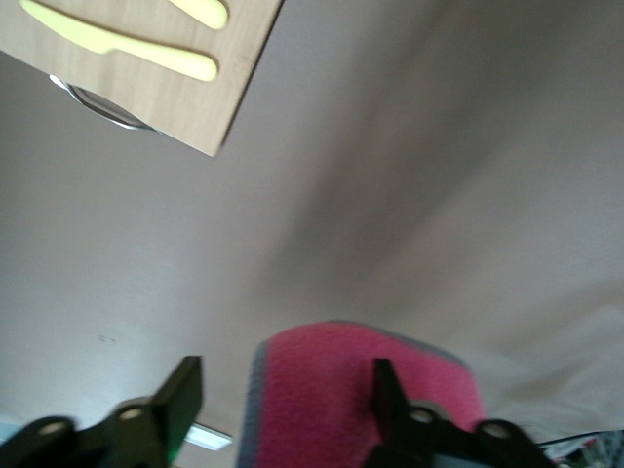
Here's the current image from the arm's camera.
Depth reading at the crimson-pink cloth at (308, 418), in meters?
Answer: about 0.132 meters
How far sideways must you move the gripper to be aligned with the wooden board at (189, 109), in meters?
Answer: left by 0.111 meters
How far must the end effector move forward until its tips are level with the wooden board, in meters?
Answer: about 0.229 meters
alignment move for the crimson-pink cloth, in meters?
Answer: right by 0.008 meters and down by 0.001 meters
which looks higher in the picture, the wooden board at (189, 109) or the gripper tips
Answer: the wooden board at (189, 109)
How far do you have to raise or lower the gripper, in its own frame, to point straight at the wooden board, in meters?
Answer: up by 0.159 meters
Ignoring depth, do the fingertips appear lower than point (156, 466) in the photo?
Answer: no
